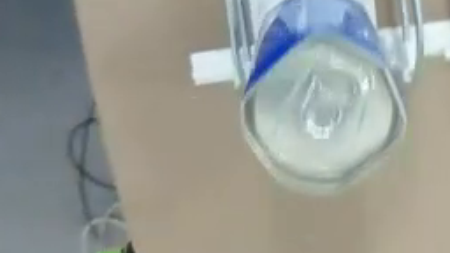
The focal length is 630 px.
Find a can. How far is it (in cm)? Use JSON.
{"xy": [324, 115], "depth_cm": 20.3}
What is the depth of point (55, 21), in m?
1.257
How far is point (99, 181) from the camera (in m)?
1.354
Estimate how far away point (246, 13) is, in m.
0.332
